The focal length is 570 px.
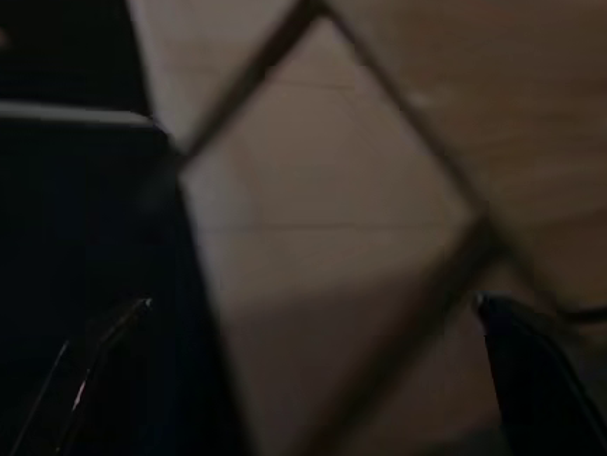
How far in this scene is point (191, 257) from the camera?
1.070 m

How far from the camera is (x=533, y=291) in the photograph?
1.253 ft

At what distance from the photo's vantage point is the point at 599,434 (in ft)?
0.247

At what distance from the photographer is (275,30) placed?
0.735m

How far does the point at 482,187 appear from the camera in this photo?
411 mm

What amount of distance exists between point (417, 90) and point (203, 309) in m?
0.657

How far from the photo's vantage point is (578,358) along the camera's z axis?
0.281ft

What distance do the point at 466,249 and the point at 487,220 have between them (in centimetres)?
9.5

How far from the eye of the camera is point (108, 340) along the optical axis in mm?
87

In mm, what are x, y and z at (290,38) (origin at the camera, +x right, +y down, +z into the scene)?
(-17, -246, 730)

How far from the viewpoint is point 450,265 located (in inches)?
20.17

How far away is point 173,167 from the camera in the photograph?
2.976 feet

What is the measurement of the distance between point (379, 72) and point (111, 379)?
423mm

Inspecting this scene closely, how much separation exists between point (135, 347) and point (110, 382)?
0.013 meters

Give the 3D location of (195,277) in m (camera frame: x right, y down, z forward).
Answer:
(-0.200, 0.090, 1.044)

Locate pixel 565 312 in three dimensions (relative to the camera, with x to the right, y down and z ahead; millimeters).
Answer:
(165, 53, 369)

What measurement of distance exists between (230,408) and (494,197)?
2.112 ft
